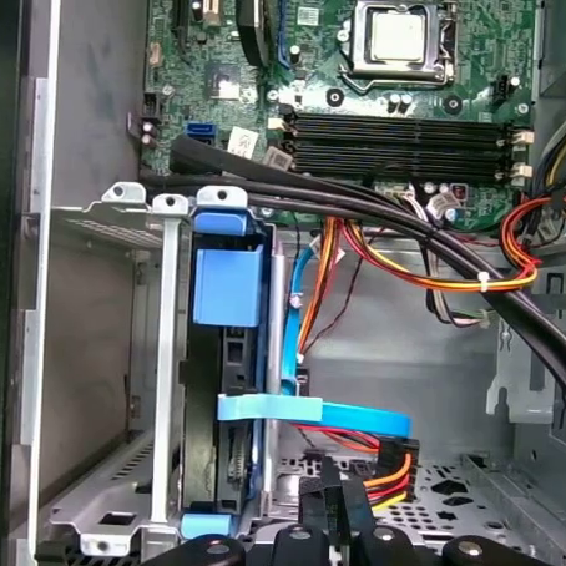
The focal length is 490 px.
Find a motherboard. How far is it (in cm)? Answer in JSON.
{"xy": [390, 96], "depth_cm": 31.0}
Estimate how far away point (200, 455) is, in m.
0.175
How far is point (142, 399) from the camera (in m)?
0.324
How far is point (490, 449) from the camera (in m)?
0.327
